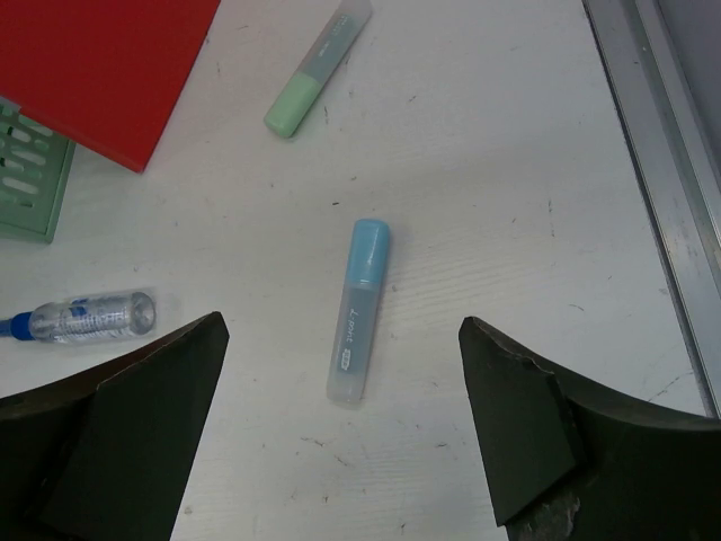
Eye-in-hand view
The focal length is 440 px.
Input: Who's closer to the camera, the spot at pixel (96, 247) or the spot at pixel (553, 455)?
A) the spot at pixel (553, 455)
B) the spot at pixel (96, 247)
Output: A
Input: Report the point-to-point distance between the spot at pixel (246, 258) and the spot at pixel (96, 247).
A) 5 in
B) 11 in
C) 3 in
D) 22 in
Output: A
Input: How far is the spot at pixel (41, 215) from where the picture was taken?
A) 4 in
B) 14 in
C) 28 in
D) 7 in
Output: B
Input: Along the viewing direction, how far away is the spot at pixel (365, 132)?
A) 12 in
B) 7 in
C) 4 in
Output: A
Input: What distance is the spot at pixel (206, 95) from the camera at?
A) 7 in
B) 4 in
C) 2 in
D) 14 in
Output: D
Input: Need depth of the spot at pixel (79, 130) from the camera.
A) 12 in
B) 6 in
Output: A
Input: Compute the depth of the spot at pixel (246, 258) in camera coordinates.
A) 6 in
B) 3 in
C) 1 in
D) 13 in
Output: D
